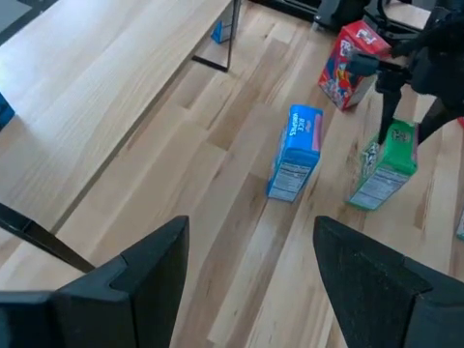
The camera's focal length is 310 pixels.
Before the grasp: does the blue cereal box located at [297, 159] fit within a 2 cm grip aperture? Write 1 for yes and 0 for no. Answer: 0
